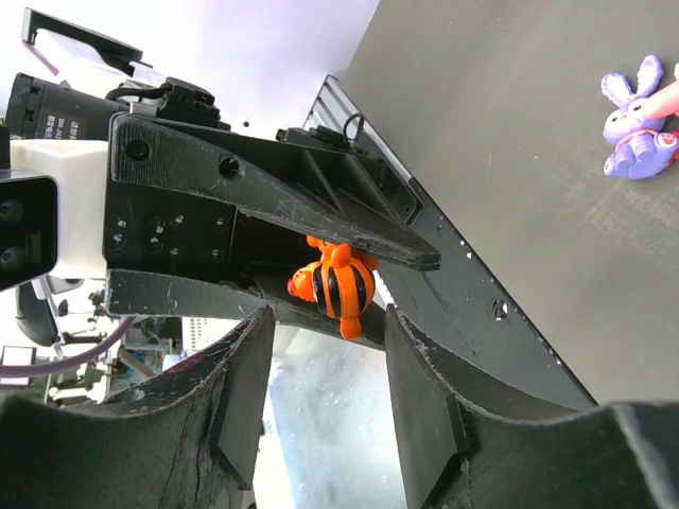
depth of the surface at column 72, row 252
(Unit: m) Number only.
0.166
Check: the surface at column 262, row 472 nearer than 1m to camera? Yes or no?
Yes
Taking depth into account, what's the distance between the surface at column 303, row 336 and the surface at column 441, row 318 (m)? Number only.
0.304
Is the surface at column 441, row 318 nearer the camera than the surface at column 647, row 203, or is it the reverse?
surface at column 647, row 203
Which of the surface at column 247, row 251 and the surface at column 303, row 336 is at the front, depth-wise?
surface at column 247, row 251
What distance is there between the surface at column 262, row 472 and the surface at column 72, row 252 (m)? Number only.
0.676
